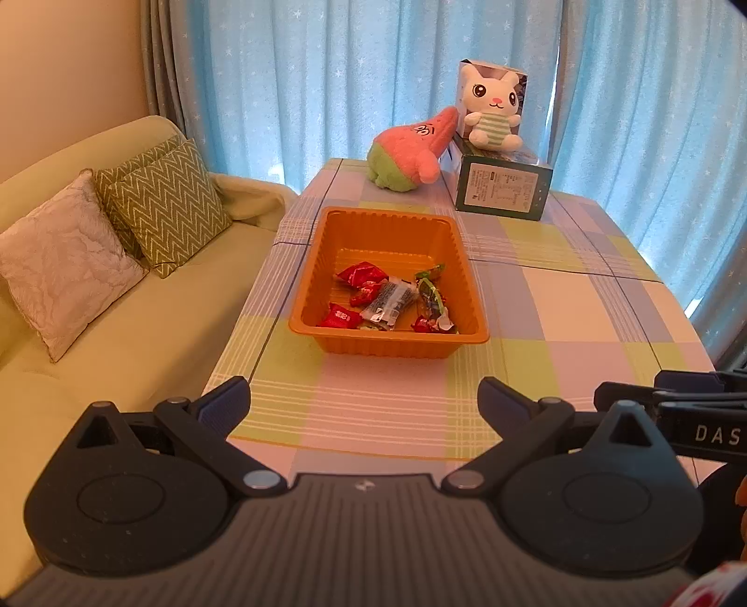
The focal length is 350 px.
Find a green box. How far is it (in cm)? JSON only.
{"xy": [509, 184], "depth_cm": 66.1}
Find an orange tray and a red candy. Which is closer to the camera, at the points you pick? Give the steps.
Orange tray: pixel (403, 243), depth ≈ 56.9 cm
Red candy: pixel (362, 272), depth ≈ 48.8 cm
Compare the depths: 48.8 < 56.9
Closer to the camera: red candy
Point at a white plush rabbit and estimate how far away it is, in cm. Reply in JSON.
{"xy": [491, 102], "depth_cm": 58.9}
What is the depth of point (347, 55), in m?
0.880
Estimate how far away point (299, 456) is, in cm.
31.4
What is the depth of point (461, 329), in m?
0.416
